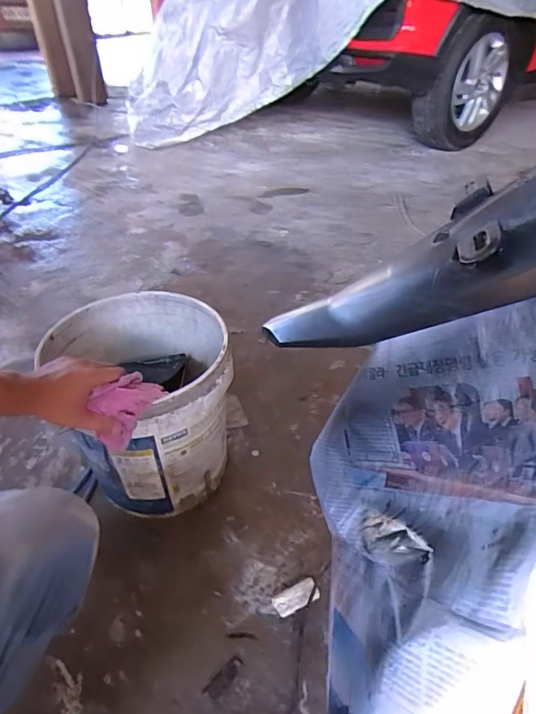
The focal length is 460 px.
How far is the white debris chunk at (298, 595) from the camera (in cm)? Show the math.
Endpoints: (274, 610), (315, 585)
Actual size: about 7.9 cm
Apparent size = sqrt((315 - 274)^2 + (610 - 585)^2) = 48 px
Distance = focal length * actual size / apparent size = 460 * 7.9 / 48 = 75.7 cm
